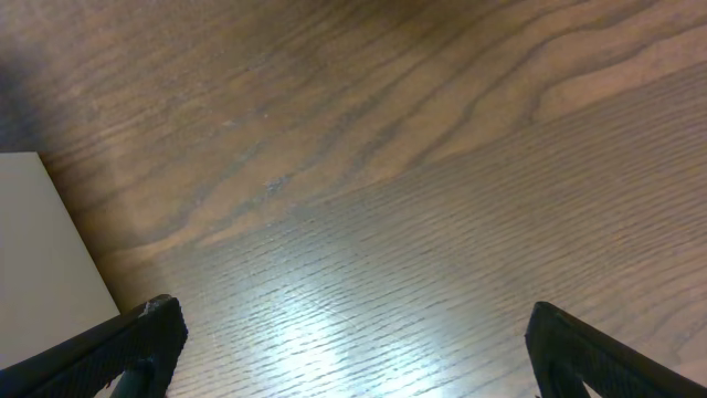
Can you tell how far point (138, 93) is from the camera? 21.5 centimetres
Camera distance of point (414, 34)? 20.3 centimetres
What depth does the camera see point (608, 49) at? 20.0 centimetres
What's the straight distance from point (236, 255) over to point (35, 227)? 11.3 centimetres
Determine whether point (236, 255) is positioned at a distance of less than 60 centimetres from the camera. Yes
How much distance lies between point (138, 93) and point (608, 49), point to point? 27.5 centimetres
